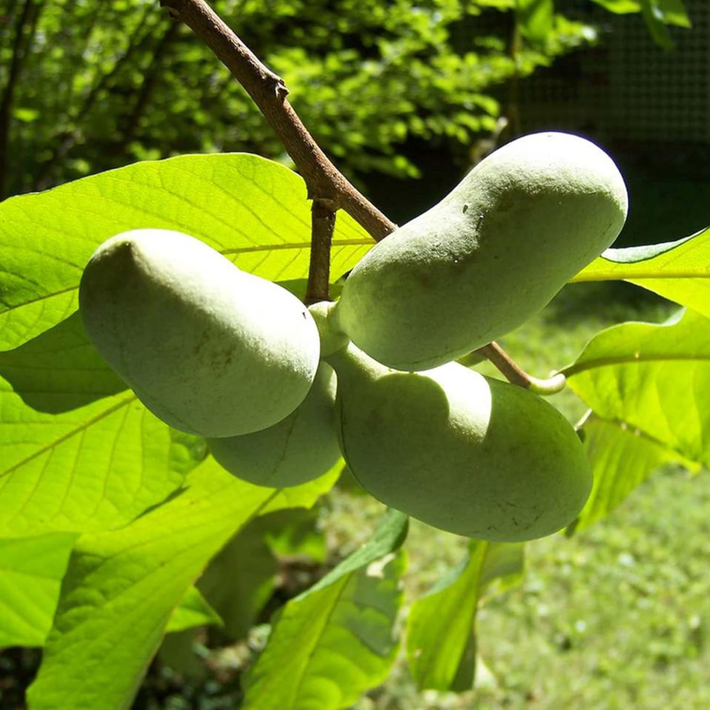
- the green fruit cluster at (x=377, y=346) size along longest axis: 14.5 cm
- the pale green fruit at (x=485, y=252) real-world length: 8.8 cm
- the brown branch at (x=320, y=251) camera distance: 45.0 cm
